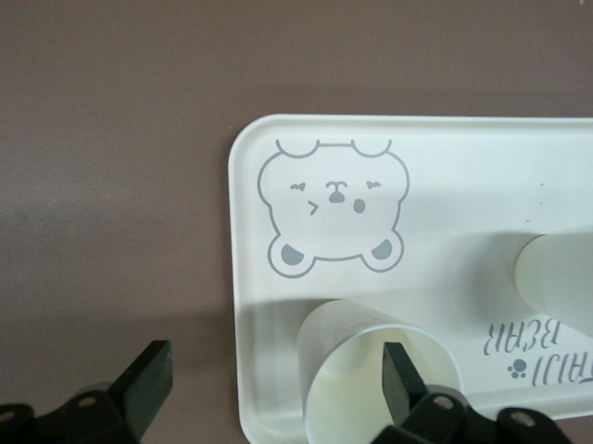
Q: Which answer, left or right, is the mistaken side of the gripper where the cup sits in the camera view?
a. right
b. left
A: b
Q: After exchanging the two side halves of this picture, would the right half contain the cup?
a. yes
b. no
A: b
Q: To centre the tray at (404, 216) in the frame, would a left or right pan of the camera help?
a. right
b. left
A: a
